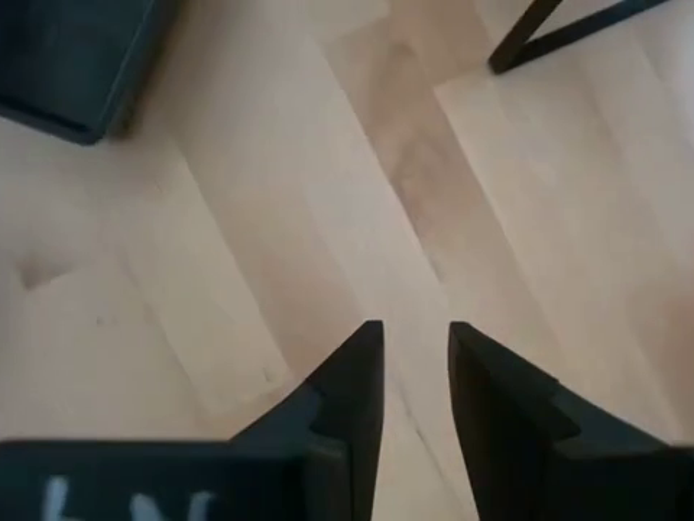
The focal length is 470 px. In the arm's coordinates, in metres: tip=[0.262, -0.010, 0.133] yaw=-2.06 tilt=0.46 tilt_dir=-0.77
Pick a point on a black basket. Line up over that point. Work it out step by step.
Black basket: at (42, 60)
Spot straight below the gripper: (356, 317)
Offset right in the image ~ -0.162 m
Offset up in the image ~ 0.132 m
Image right, in the arm's axes = (cos(yaw), sin(yaw)) = (cos(-2.06), sin(-2.06)) = (-0.470, -0.883)
Image up, in the arm's axes = (-sin(yaw), cos(yaw)) = (0.883, -0.470)
Move = offset right * image right + offset up * image up = -0.162 * (-0.470, -0.883) + 0.132 * (0.883, -0.470) = (0.193, 0.081) m
New position = tip + move = (0.262, -0.010) + (0.193, 0.081) = (0.455, 0.071) m
Distance to move = sqrt(0.193**2 + 0.081**2) = 0.209 m
Already lined up (within 0.02 m)? 0.209 >= 0.02, so no
